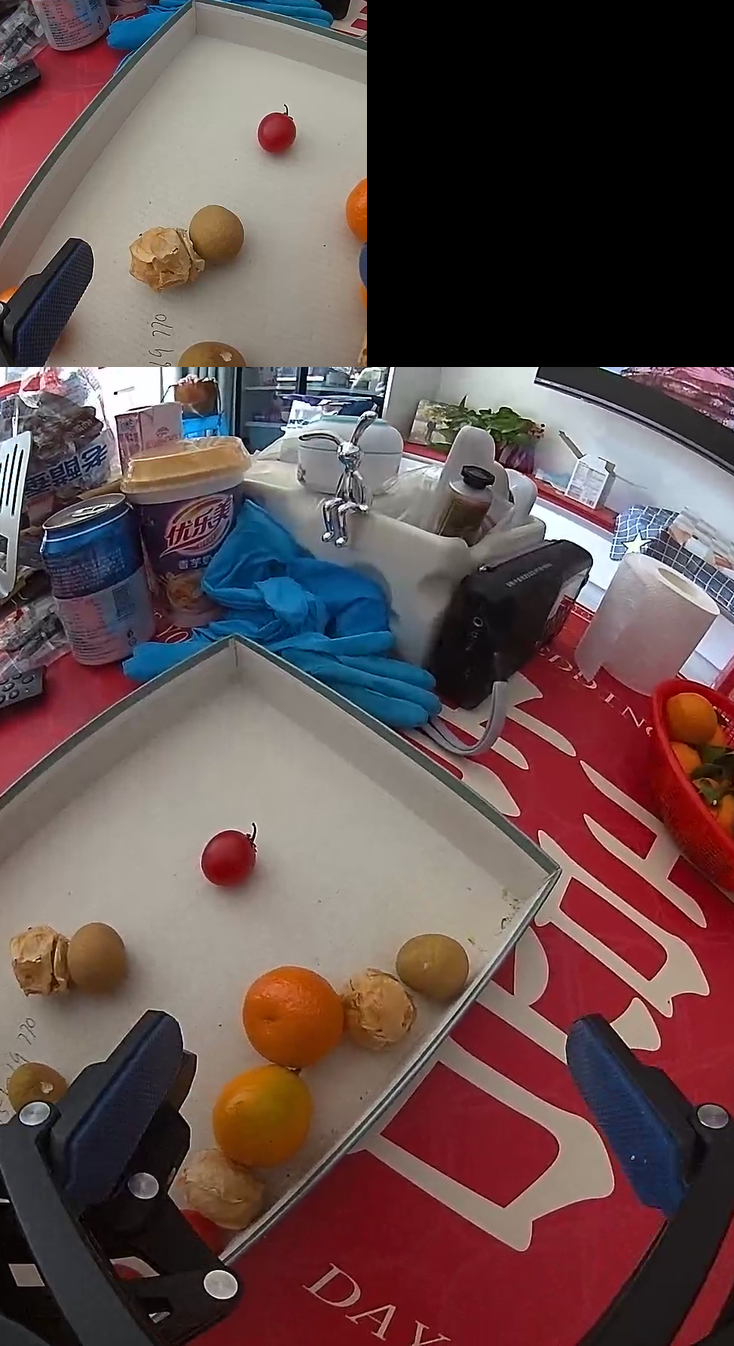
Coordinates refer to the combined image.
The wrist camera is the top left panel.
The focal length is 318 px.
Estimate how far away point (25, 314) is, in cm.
6.5
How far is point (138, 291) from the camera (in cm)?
13.7
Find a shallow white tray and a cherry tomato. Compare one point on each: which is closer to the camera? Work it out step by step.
Shallow white tray: at (302, 65), depth ≈ 22.4 cm
Cherry tomato: at (276, 133), depth ≈ 16.7 cm
Depths: 16.7 < 22.4
Answer: cherry tomato
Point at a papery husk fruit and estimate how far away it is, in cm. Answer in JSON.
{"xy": [164, 259], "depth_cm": 12.1}
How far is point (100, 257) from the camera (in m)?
0.146
